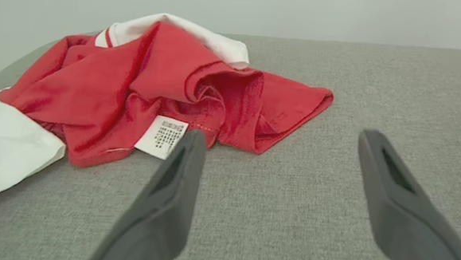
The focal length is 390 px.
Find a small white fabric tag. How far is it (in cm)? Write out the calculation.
Pixel: (166, 132)
Opposite edges: (149, 153), (174, 119)
Size in pixels = √((174 − 149)² + (153 − 119)²) = 42 px
Physical size ≈ 2.6 cm
Depth = focal length × physical size ÷ size in pixels = 390 × 2.6 ÷ 42 = 24.1 cm
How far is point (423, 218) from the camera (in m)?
0.076
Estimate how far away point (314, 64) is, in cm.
36.8
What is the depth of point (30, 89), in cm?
25.4
